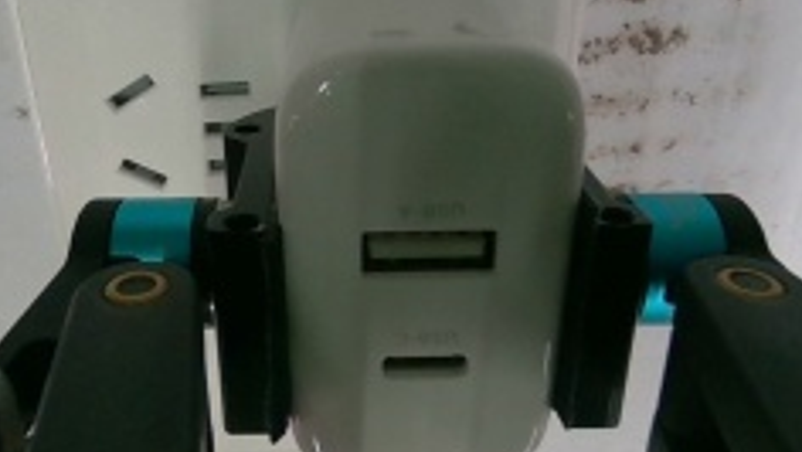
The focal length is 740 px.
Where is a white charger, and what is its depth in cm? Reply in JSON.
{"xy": [429, 113], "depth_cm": 7.3}
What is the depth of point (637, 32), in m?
0.145
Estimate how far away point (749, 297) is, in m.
0.071
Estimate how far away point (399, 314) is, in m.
0.083
